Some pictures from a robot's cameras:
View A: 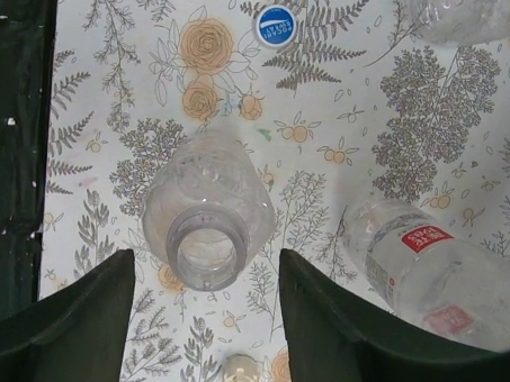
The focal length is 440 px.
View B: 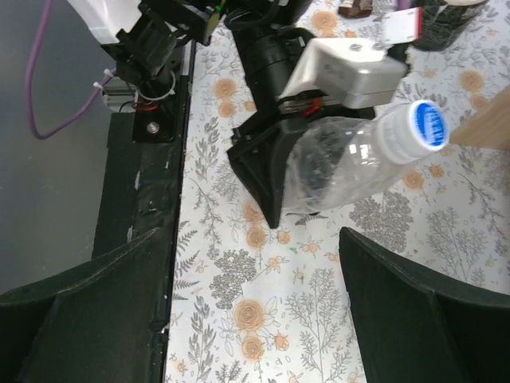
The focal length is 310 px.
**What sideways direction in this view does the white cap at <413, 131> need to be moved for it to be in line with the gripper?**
left

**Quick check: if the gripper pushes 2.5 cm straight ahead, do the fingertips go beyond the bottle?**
nope

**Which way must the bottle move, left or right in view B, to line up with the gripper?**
left

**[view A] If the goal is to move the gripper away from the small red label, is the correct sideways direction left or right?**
left

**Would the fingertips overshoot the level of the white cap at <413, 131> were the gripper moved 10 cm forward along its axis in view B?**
yep

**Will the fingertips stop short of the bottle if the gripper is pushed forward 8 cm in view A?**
nope

